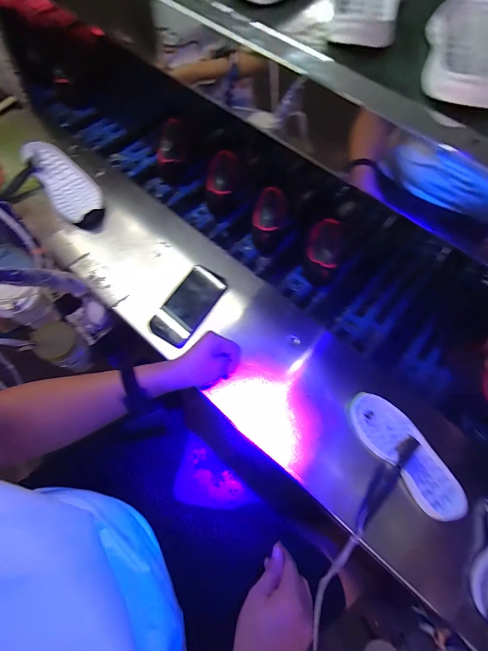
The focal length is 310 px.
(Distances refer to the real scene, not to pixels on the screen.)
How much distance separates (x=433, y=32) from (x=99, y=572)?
708 mm

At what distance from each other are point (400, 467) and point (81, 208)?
786 millimetres

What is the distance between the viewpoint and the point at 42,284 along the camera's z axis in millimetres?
519

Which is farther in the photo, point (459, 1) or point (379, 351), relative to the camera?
point (379, 351)

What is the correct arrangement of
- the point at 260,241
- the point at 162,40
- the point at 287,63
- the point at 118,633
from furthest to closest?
the point at 162,40 → the point at 260,241 → the point at 287,63 → the point at 118,633

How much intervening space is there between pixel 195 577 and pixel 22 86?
124.0 cm

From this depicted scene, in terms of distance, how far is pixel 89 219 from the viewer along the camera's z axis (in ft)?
2.21

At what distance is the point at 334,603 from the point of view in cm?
58.8

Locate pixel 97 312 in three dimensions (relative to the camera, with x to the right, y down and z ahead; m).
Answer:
(-0.290, -0.026, 0.613)

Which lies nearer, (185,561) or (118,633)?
(118,633)

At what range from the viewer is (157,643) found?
316 millimetres

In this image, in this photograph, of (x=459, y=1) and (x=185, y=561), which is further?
(x=185, y=561)

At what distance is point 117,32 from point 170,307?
3.382 feet

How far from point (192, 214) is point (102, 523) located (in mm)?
631

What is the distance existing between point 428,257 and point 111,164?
2.767ft

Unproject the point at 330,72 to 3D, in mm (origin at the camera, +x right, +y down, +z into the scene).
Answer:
(95, -278, 341)

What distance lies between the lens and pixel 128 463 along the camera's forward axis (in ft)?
1.94

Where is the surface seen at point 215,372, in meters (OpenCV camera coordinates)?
(-0.044, 0.073, 0.479)

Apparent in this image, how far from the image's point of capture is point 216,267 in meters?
0.63

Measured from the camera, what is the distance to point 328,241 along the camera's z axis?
2.011 ft

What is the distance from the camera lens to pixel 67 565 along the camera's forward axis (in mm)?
275

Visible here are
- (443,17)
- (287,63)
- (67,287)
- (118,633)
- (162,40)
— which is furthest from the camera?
(162,40)

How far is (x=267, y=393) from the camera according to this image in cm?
95.2
